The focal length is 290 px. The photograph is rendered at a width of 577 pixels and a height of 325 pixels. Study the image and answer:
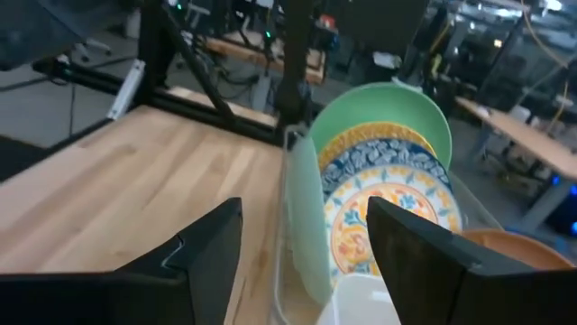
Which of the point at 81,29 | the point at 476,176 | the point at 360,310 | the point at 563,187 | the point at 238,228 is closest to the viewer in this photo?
the point at 238,228

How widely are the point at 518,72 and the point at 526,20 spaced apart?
60.7 centimetres

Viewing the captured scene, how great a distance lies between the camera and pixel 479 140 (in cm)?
342.0

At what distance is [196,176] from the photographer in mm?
549

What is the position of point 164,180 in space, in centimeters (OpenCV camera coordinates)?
(-21.3, 3.4, 51.2)

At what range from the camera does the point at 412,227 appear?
0.08 m

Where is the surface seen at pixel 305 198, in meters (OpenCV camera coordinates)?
(0.017, 0.035, 0.276)

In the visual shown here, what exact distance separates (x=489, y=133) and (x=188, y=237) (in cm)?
398.1

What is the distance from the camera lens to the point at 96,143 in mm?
545

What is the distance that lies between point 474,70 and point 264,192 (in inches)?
170.99

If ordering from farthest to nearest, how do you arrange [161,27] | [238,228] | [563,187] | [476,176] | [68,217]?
1. [476,176]
2. [563,187]
3. [161,27]
4. [68,217]
5. [238,228]

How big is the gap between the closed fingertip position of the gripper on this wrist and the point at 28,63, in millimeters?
157

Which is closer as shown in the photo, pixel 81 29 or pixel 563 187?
pixel 81 29

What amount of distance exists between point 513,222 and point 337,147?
296.2 centimetres

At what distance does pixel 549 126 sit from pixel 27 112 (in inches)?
189.12

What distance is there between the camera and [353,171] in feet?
1.29

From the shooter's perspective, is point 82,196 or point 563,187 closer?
point 82,196

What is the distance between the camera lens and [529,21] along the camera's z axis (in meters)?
3.52

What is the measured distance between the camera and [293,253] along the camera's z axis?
29.2 centimetres

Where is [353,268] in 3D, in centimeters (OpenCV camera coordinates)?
(9.0, 14.5, 39.5)

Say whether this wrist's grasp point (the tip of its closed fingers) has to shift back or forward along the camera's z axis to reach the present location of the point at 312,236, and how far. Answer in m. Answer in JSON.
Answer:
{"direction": "forward", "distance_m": 0.156}

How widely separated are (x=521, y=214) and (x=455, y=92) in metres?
1.85

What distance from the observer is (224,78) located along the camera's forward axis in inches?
82.09

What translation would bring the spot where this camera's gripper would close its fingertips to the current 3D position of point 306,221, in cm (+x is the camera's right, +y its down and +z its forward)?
(0.7, 3.7, 16.1)

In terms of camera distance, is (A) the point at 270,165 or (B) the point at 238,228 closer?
(B) the point at 238,228

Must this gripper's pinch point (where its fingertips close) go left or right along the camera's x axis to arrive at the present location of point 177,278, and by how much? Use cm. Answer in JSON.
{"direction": "left", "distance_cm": 3.2}

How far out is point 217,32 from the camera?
2.02 m
